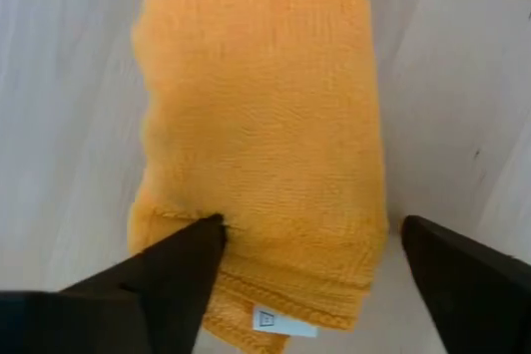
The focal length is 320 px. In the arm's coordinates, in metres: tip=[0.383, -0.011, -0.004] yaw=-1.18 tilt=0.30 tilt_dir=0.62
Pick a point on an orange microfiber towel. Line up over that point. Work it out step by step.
Orange microfiber towel: pixel (262, 138)
Spot straight below the gripper: (311, 234)
Offset right in the picture ≈ -0.016 m
Offset up in the picture ≈ 0.032 m
Picture right, in the arm's axes = (cos(yaw), sin(yaw)) = (cos(-1.18), sin(-1.18)) = (0.381, -0.925)
Picture up, in the arm's axes = (-sin(yaw), cos(yaw)) = (0.925, 0.381)
Move = offset right × picture right + offset up × picture up = -0.016 × (0.381, -0.925) + 0.032 × (0.925, 0.381) = (0.024, 0.027) m
Goal = tip + move = (0.383, -0.011) + (0.024, 0.027) = (0.407, 0.016) m
Length of the move = √(0.024² + 0.027²) = 0.036 m
Already lined up (within 0.02 m)? 0.036 ≥ 0.02, so no
